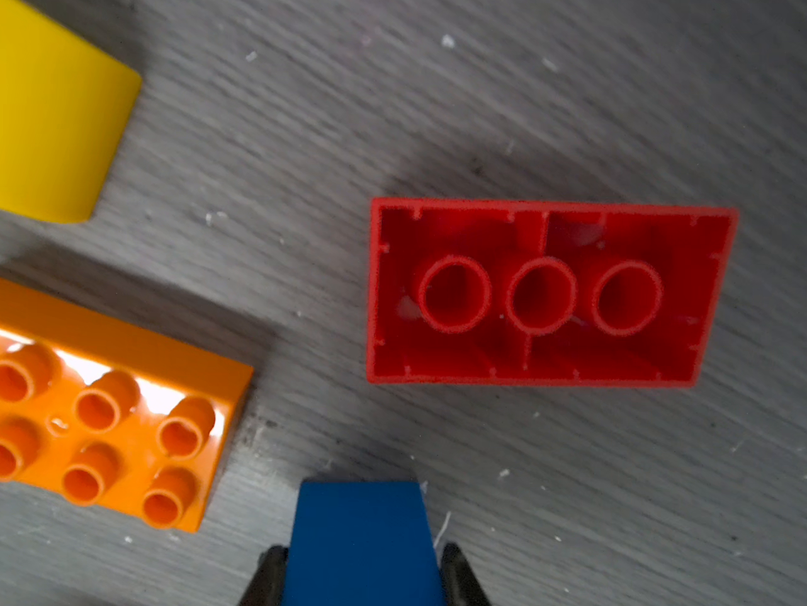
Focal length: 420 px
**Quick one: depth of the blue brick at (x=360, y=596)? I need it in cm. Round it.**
Around 8 cm.

